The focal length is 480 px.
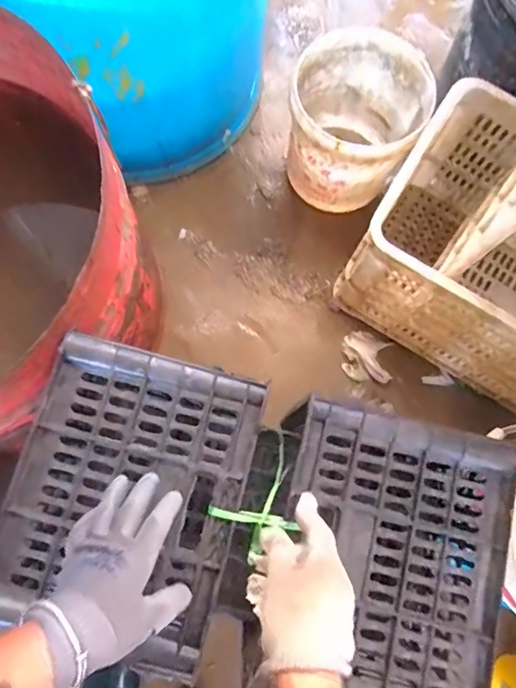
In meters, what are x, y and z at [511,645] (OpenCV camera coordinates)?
(0.437, 0.521, 0.836)

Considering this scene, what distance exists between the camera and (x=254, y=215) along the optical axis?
1.011 m

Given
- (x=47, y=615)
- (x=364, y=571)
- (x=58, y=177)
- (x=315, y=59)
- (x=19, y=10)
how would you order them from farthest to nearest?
(x=58, y=177)
(x=315, y=59)
(x=19, y=10)
(x=364, y=571)
(x=47, y=615)

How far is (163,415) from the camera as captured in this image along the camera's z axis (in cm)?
49.9

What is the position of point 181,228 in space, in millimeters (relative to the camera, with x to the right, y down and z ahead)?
(-157, -238, 994)

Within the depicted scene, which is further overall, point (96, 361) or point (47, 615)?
point (96, 361)

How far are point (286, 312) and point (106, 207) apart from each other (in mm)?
497

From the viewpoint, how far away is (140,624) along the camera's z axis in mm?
377

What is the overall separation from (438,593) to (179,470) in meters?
0.279

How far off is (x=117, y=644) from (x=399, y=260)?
0.599 meters

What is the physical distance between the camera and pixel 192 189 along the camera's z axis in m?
1.022

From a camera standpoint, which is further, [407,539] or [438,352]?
[438,352]

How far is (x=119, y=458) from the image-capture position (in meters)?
0.487

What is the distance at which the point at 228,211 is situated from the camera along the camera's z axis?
101.1 cm

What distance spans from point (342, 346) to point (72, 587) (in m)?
0.674

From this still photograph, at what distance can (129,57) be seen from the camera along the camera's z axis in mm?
683

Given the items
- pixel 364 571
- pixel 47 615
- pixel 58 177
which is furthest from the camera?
pixel 58 177

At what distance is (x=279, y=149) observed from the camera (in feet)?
3.459

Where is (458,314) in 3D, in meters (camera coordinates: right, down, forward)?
(0.313, -0.047, 0.756)

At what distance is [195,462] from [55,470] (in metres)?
0.141

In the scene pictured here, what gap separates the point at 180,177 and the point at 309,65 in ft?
1.093

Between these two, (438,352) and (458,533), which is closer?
(458,533)

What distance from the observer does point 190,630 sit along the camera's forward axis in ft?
1.474
